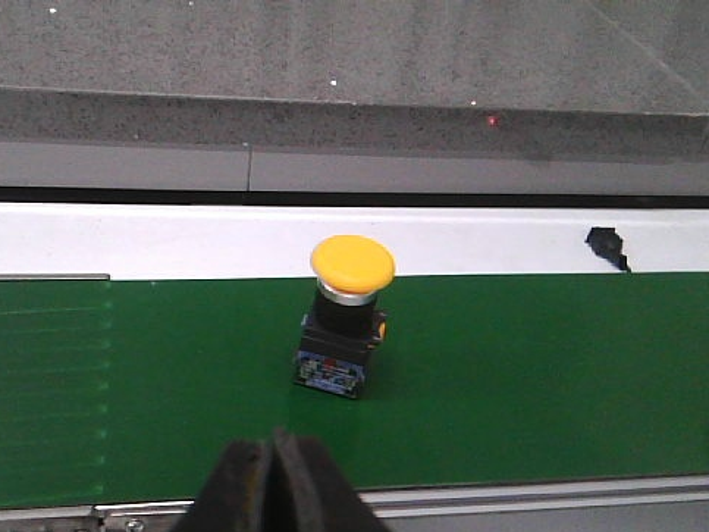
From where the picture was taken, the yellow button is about 31.4 centimeters away.
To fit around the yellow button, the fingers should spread 3.6 centimeters.
